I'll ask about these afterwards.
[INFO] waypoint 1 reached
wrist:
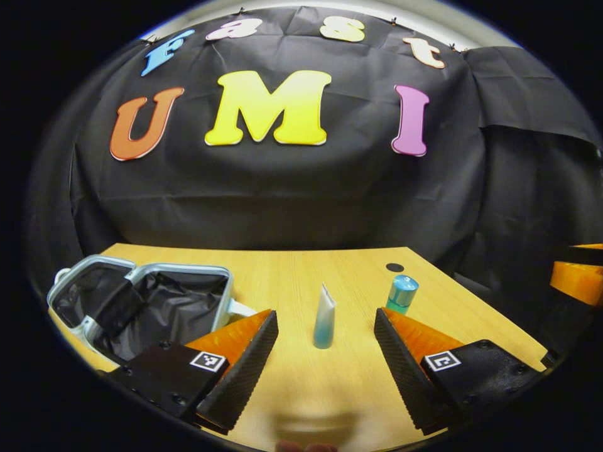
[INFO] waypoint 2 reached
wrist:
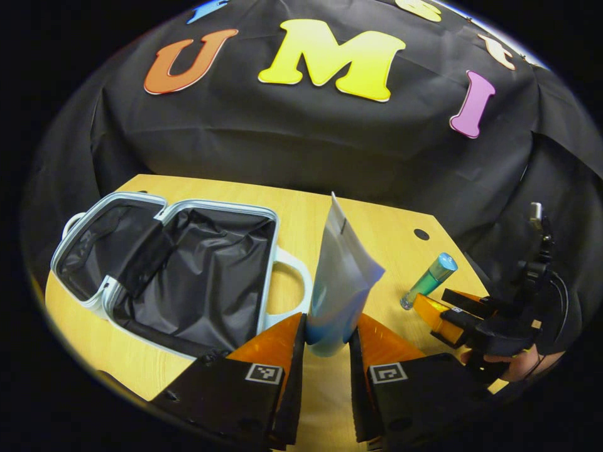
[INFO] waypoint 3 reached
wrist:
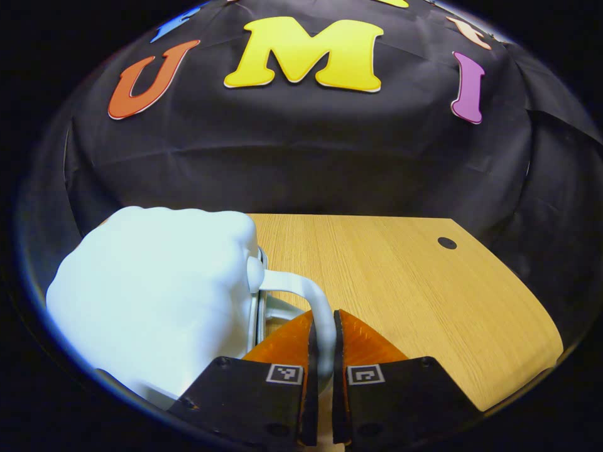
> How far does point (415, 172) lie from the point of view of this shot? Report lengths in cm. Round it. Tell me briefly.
45 cm from the camera.
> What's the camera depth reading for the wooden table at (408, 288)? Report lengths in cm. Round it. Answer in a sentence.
The camera is 28 cm from the wooden table at (408, 288).
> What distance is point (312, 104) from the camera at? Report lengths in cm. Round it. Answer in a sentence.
The depth is 36 cm.
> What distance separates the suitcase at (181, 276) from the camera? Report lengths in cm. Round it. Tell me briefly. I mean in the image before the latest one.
About 29 cm.
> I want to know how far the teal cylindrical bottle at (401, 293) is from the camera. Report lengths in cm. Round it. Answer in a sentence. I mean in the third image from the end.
The depth is 21 cm.
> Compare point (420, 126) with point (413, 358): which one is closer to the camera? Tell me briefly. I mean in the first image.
point (413, 358)
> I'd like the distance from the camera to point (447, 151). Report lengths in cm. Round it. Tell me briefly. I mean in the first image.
55 cm from the camera.
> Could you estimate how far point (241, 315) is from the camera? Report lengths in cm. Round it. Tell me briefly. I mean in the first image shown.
Somewhere near 29 cm.
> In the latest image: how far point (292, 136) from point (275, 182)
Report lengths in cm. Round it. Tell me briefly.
Close to 13 cm.
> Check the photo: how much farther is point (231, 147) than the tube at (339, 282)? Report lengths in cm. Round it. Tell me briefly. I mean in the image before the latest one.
Around 44 cm, I think.
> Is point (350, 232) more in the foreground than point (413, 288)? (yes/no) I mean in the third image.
no
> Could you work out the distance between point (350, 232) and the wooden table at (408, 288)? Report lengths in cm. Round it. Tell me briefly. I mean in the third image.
roughly 20 cm
